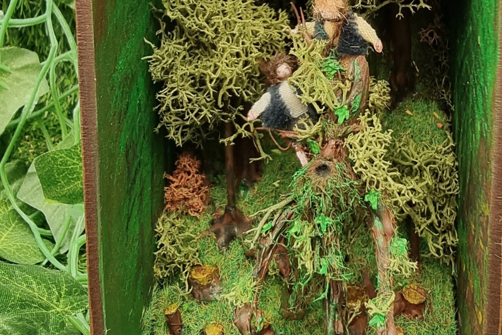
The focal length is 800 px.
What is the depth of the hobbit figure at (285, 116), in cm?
23.5
